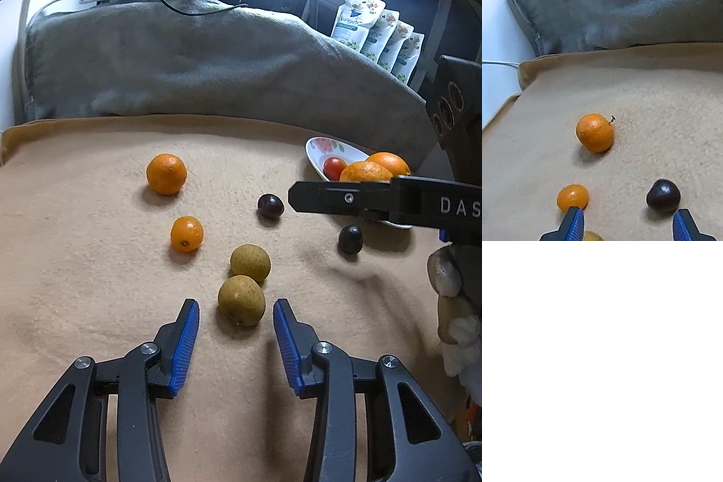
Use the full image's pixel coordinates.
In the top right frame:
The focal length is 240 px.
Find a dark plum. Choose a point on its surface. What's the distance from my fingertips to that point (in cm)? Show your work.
Where the fingertips would meet: pixel (628, 219), depth ~ 12.9 cm
Dark plum: pixel (662, 195), depth ~ 15.6 cm
Ahead = object depth - fingertip depth = 15.6 - 12.9 = 2.7 cm
Right of the fingertips ~ 2.3 cm
Down from the fingertips ~ -0.9 cm
Total distance = sqrt(ahead**2 + right**2 + down**2) = sqrt(2.7**2 + 2.3**2 + (-0.9)**2) = 3.7 cm
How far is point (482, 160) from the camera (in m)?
0.324
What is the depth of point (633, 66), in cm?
28.8
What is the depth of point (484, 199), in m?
0.266
